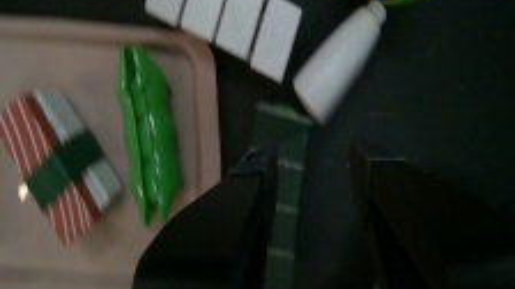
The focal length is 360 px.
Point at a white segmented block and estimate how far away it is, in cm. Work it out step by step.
Location: (279, 28)
Endpoints: (258, 32), (293, 43)
Apparent size = √((293 − 258)² + (43 − 32)²) = 37 px
True size ≈ 2.3 cm
Depth = focal length × true size / apparent size = 360 × 2.3 / 37 = 22.4 cm
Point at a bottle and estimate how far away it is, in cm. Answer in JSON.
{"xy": [332, 69], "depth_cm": 23.2}
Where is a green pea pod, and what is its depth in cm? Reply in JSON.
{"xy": [143, 90], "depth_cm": 24.6}
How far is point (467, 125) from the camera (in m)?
0.278
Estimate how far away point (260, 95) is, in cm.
27.1
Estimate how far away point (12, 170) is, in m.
0.265
